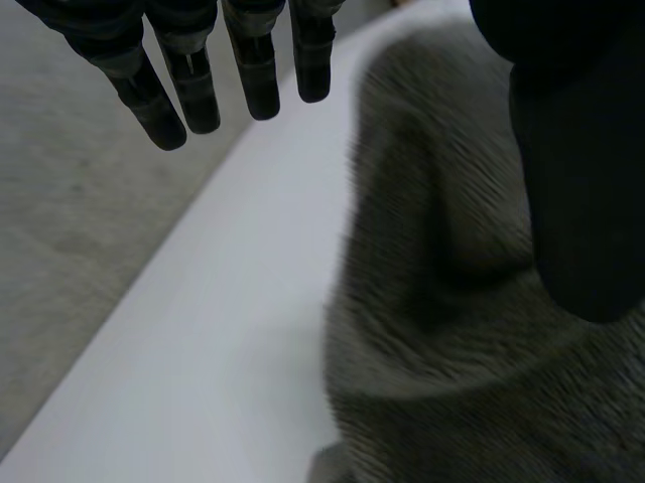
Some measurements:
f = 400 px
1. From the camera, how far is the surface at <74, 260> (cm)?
56.9 centimetres from the camera.
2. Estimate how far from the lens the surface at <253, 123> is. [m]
Roughly 0.813 metres.
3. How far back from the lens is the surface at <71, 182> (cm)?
The camera is 57.2 centimetres from the surface at <71, 182>.
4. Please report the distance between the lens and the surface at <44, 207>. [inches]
Somewhere near 21.5 inches.
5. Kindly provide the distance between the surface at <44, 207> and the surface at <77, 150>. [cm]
Around 9.8 centimetres, point to point.
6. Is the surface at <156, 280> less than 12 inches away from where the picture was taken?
No
